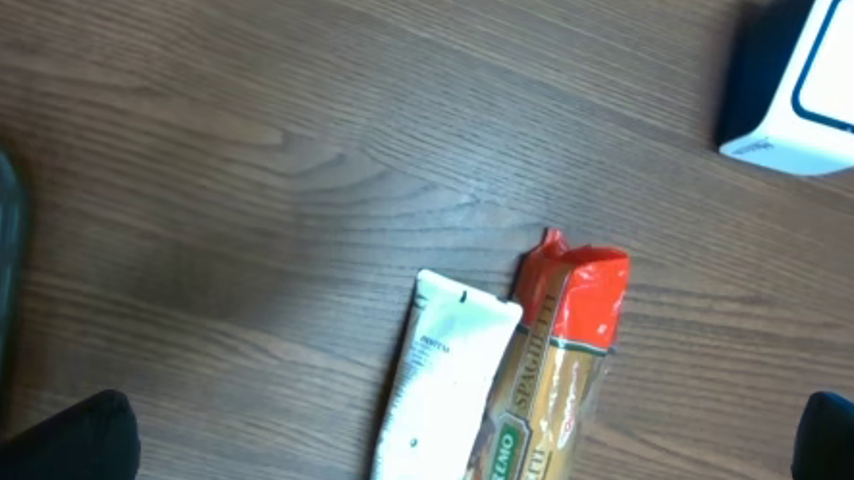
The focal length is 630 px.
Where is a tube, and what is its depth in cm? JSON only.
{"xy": [463, 322], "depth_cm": 38.7}
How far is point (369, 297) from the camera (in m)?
0.400
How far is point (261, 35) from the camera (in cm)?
38.5
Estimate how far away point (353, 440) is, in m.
0.398
